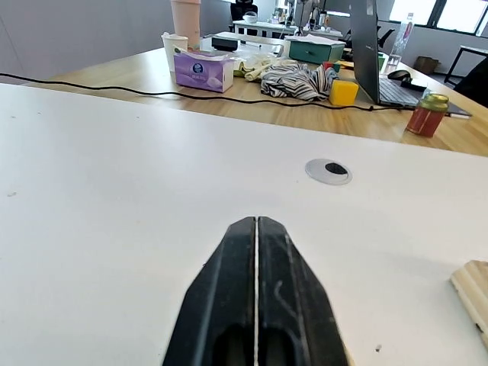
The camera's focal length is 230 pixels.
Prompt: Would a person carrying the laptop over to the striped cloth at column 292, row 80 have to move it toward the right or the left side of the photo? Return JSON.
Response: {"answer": "left"}

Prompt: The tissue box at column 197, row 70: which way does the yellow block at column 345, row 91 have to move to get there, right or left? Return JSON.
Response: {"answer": "left"}

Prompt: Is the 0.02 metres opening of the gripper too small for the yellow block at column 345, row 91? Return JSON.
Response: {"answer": true}

